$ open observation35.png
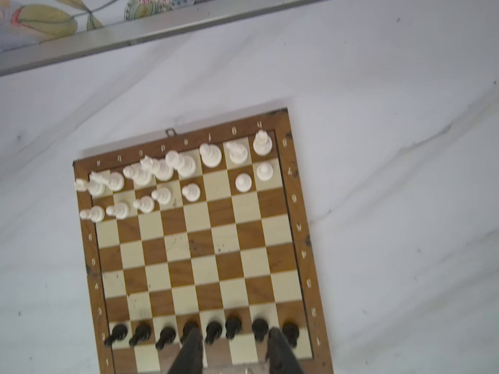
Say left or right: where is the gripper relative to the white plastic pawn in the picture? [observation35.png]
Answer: Right
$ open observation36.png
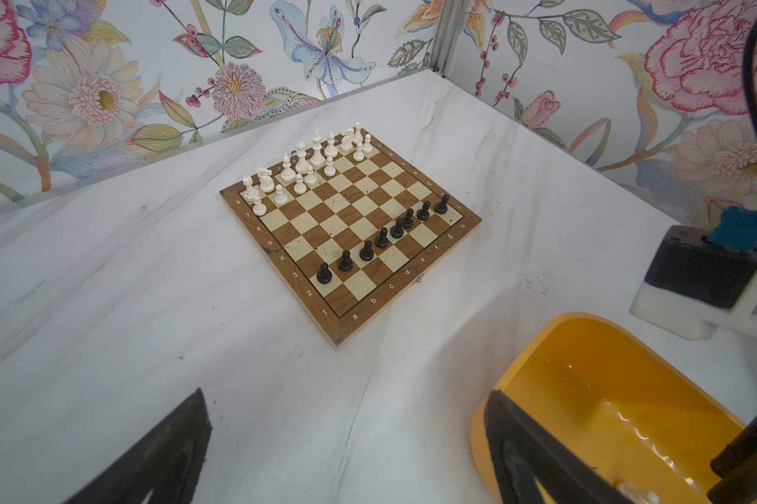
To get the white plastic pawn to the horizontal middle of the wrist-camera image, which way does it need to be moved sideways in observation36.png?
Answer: Right
